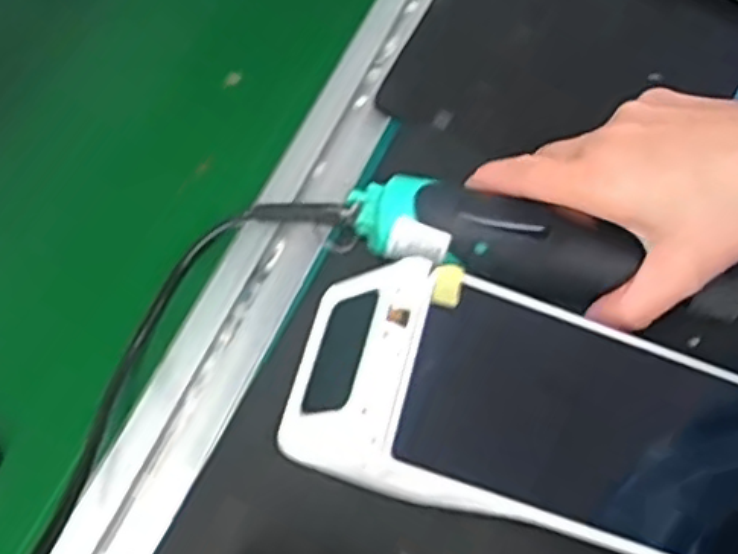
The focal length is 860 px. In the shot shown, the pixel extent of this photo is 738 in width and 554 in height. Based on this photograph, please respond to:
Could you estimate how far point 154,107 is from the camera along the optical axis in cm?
137.1

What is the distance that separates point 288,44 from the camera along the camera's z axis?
129.2cm

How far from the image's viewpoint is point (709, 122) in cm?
34.1

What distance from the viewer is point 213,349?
0.42 m

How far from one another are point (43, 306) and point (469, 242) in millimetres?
1221

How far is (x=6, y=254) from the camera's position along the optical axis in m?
1.44

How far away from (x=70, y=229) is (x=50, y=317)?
0.15 m

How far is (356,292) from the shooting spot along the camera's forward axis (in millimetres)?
352

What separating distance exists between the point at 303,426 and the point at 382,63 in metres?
0.23

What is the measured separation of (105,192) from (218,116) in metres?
0.23

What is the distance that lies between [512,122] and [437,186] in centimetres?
9.0

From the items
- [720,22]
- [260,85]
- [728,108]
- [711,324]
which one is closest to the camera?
[728,108]

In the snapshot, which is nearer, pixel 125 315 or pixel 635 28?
pixel 635 28

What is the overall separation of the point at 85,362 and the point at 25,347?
0.331 ft

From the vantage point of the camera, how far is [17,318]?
1438 millimetres

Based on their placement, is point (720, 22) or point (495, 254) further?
point (720, 22)

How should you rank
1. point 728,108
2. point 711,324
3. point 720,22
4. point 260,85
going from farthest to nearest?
point 260,85 → point 720,22 → point 711,324 → point 728,108

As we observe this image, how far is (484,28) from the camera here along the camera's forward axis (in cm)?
47.6

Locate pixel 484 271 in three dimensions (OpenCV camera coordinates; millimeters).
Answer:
(50, -3, 375)

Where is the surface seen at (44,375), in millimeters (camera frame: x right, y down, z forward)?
(-534, 157, 1458)

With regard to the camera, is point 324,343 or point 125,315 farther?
point 125,315

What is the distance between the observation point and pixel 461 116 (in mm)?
447

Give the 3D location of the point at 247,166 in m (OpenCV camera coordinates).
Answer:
(-0.199, -0.183, 1.398)
